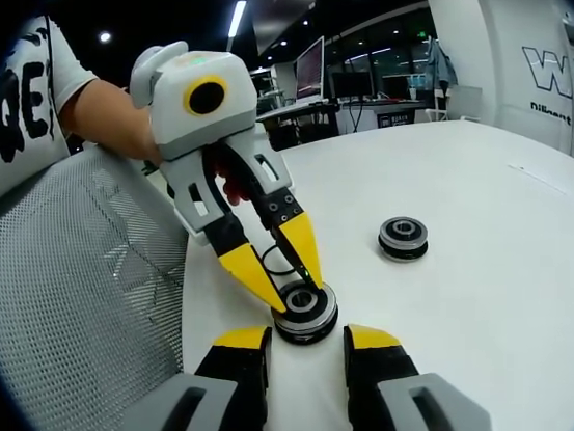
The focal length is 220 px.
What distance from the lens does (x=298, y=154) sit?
1.711ft

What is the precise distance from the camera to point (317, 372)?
10.0cm

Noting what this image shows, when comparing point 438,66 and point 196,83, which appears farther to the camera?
point 438,66

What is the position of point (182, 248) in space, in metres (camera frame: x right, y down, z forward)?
(-0.136, 0.041, 0.259)

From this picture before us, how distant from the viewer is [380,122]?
6.066ft

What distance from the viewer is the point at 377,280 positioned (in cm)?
14.8

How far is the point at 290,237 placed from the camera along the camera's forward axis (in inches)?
5.25

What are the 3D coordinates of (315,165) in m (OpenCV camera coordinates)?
(0.053, -0.095, 0.411)

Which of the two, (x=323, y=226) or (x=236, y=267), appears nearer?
(x=236, y=267)

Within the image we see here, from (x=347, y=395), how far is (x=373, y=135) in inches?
24.72

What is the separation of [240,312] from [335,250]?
97mm

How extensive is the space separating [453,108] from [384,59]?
2.20 meters

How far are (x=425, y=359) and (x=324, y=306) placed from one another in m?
0.07

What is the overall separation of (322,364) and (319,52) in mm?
836

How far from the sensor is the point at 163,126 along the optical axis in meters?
0.11

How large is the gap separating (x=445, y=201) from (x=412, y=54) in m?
3.88

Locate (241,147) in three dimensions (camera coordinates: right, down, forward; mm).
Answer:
(-33, -49, 153)

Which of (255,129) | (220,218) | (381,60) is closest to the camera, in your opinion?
(220,218)

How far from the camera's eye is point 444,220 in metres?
0.18

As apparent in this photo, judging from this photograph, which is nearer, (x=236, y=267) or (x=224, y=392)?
(x=224, y=392)

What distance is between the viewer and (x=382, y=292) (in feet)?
0.45

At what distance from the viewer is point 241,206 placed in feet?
1.05

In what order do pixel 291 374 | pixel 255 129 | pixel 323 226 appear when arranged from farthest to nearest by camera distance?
pixel 323 226 > pixel 255 129 > pixel 291 374
